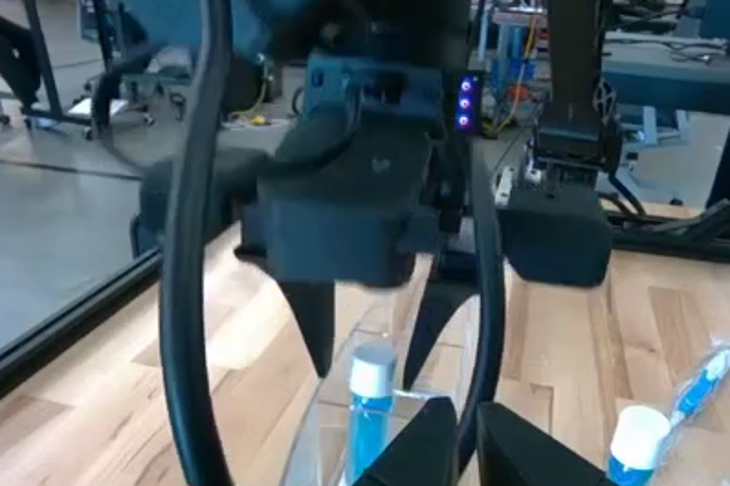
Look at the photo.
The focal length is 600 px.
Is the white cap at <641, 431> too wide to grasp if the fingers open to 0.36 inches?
Yes
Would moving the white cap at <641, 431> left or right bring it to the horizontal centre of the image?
Left
